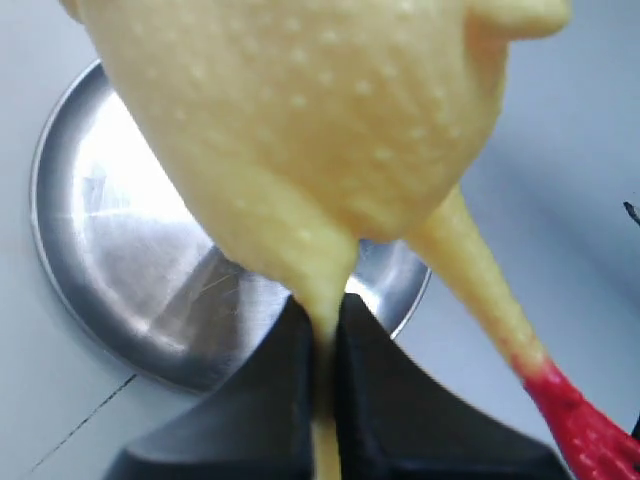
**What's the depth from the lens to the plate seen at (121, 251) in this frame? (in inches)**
11.5

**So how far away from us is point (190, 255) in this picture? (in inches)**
11.9

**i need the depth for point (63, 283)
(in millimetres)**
270

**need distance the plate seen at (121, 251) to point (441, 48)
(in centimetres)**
25.6

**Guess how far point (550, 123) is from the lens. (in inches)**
17.1

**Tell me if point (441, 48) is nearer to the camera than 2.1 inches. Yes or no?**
no

